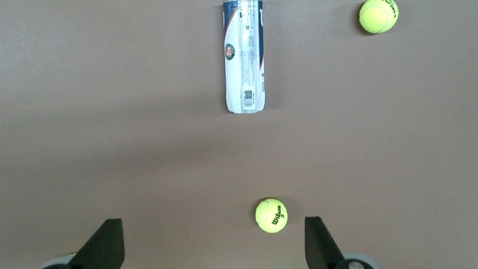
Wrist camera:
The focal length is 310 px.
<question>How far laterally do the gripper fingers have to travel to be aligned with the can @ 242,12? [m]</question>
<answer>From here, 0.029 meters right.</answer>
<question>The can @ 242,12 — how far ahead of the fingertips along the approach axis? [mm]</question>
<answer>Looks like 406 millimeters.</answer>
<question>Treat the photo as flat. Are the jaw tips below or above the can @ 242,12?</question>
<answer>The jaw tips appear below the can @ 242,12 in the photo.</answer>
